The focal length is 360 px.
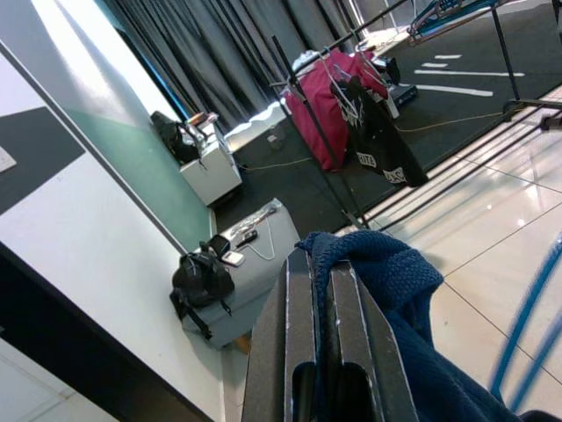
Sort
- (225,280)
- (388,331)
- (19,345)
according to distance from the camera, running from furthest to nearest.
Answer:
(225,280)
(19,345)
(388,331)

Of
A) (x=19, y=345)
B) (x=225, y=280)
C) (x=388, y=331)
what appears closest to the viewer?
(x=388, y=331)

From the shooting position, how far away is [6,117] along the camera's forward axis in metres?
1.072

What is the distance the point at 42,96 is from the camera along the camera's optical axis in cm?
137.2

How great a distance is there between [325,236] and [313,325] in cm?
3.6

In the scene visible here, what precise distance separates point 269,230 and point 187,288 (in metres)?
0.405

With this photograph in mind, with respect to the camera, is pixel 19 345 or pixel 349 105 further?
pixel 349 105

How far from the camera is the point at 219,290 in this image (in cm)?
122.2

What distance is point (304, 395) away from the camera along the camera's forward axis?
0.200 feet

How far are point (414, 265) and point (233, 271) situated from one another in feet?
4.188

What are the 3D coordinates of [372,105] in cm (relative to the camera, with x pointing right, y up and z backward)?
(30.4, 36.7, -124.9)

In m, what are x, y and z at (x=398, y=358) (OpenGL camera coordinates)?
(0.021, -0.028, -0.066)

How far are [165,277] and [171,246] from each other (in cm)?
26.4

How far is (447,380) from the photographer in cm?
8.6

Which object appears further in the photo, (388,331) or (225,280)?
(225,280)

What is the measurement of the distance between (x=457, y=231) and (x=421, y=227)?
0.157 m

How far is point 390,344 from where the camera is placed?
68mm

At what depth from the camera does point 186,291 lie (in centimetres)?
123.1

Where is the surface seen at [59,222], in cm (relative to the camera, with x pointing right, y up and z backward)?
(-64.5, -3.8, -100.0)

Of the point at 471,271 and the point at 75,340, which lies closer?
the point at 75,340

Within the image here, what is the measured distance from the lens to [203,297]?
1.210 meters

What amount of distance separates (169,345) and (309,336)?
120.9 cm

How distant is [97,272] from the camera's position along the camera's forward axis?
1024 millimetres
